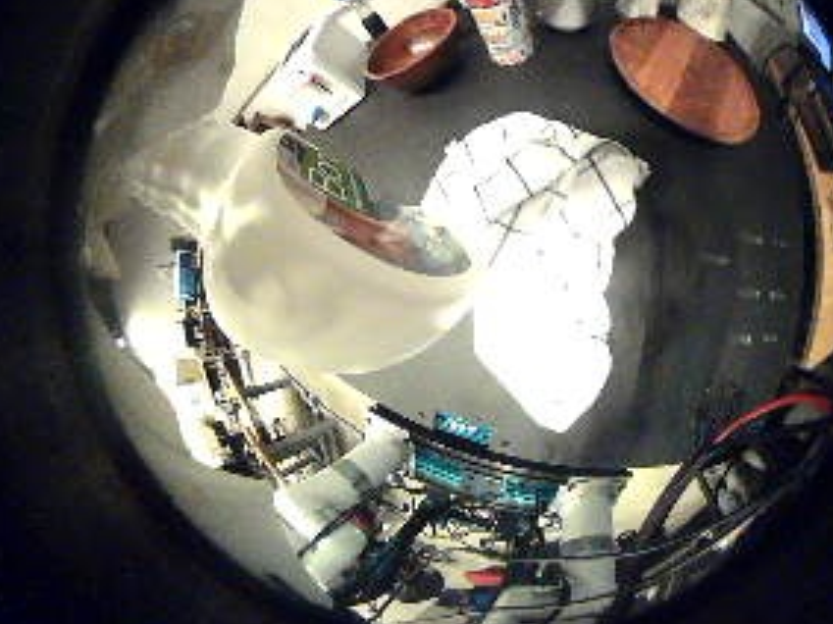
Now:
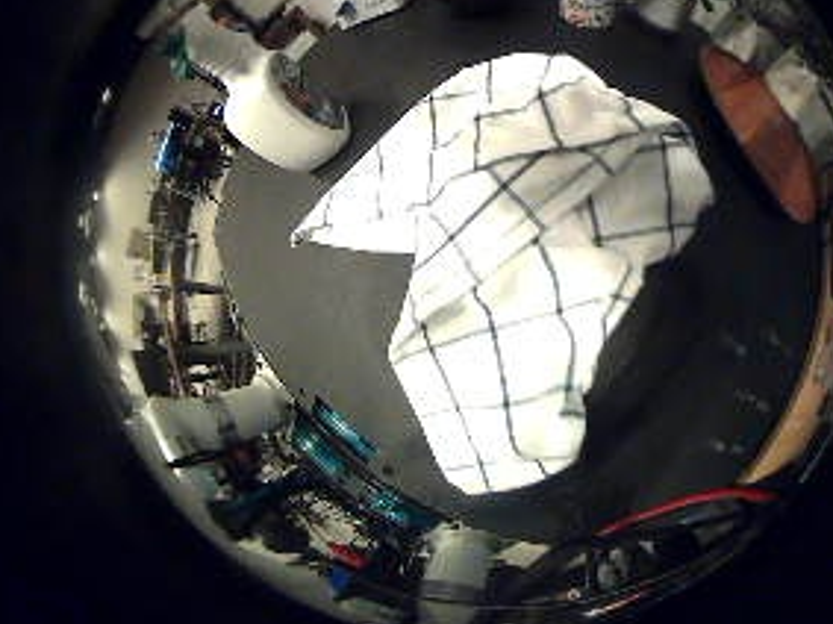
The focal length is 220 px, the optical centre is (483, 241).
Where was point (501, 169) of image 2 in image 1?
[504, 218]
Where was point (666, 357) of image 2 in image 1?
[660, 288]
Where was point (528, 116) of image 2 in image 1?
[506, 177]
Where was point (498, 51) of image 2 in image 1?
[462, 118]
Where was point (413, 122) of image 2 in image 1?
[432, 201]
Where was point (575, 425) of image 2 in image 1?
[604, 348]
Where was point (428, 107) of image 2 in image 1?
[438, 188]
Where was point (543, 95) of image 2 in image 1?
[509, 160]
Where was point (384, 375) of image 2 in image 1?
[479, 371]
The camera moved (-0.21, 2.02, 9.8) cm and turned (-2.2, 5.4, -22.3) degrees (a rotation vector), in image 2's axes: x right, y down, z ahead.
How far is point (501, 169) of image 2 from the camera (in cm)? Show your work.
Match in image 1: (504, 218)
Lens distortion: small
Without the rotation = (504, 218) rotated by (2.2, -5.4, 22.3) degrees = (493, 216)
Parallax in y = 216 - 169 = 47 px
Pixels from centre = 216 - 241 = -25 px
Depth = (focal length × move down - pixels from centre × move ahead) / parallax = (220 × 2.02 - (-25) × 9.8) / 47 = (444.4 - (-245)) / 47 = 689.4 / 47 = 14.7 cm
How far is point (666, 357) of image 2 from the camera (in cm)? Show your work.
Match in image 1: (660, 288)
Lens distortion: too large to triangulate
Estimated depth ≈ 13.8 cm
